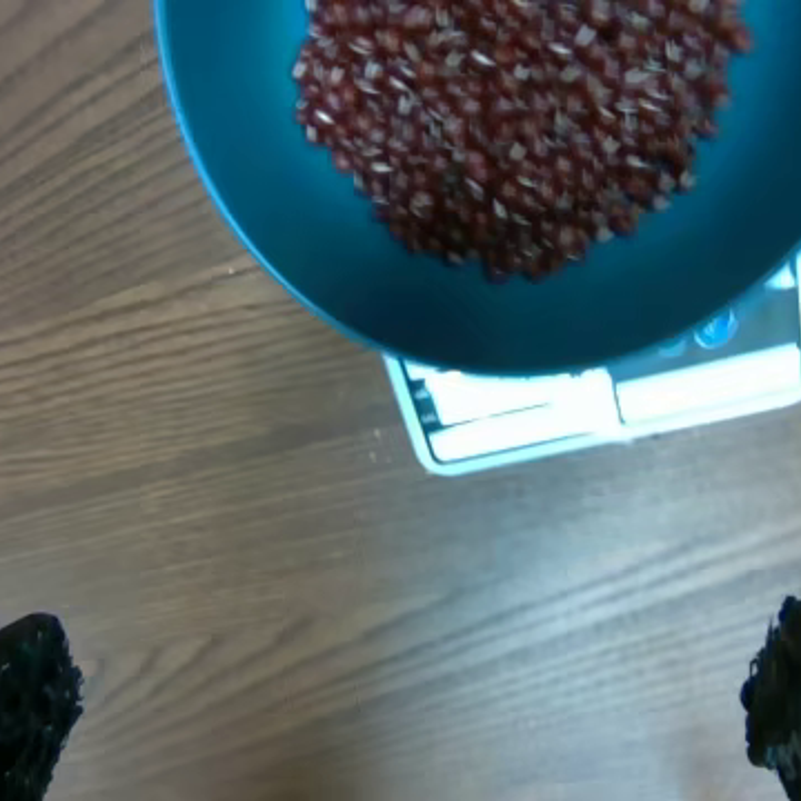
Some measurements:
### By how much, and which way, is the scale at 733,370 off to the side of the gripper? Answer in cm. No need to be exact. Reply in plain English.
Lining my fingers up with the scale at 733,370 takes a sideways move of 11 cm right.

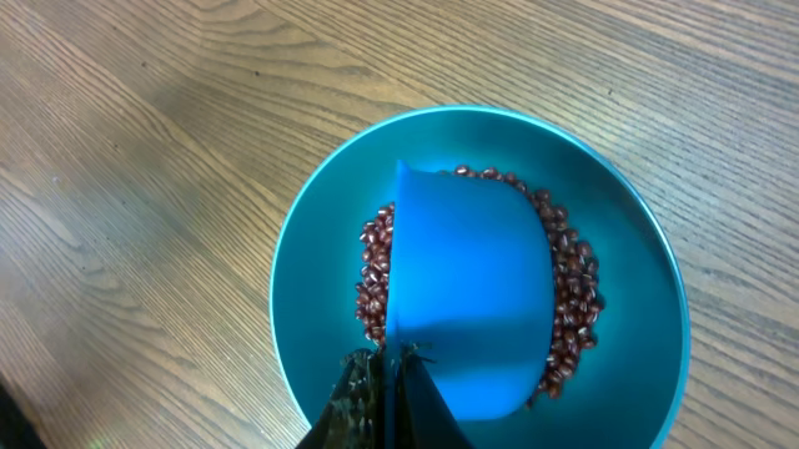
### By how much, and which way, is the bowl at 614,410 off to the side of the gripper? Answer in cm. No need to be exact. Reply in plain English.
Lining my fingers up with the bowl at 614,410 takes a sideways move of 9 cm right.

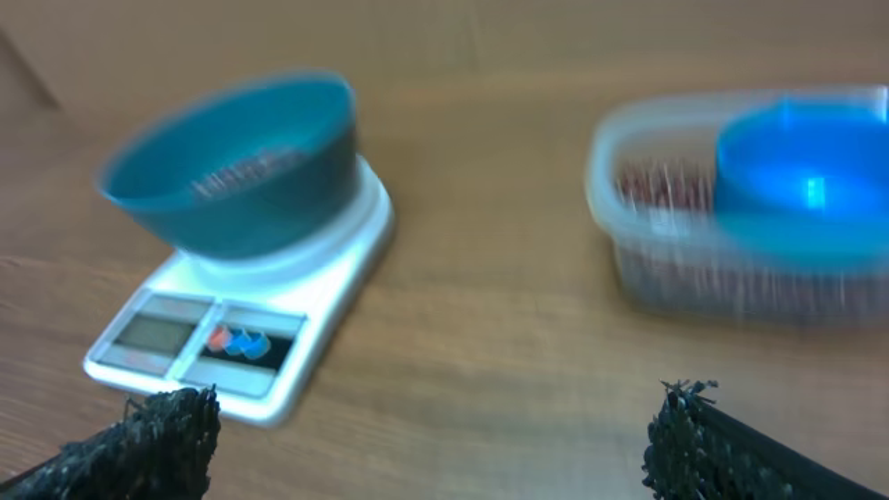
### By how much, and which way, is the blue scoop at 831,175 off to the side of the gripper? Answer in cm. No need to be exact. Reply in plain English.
Lining my fingers up with the blue scoop at 831,175 takes a sideways move of 21 cm right.

